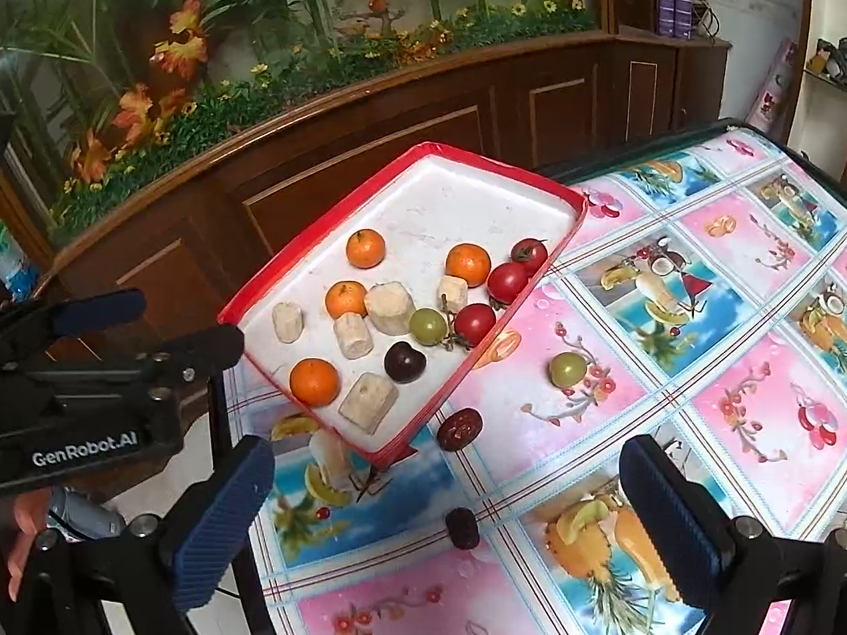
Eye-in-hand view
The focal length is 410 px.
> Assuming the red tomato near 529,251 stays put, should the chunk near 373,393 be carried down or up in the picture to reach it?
up
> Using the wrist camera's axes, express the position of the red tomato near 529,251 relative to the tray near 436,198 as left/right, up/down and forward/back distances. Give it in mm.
73 to the right / 73 down / 99 back
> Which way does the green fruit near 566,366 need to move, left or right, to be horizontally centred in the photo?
left
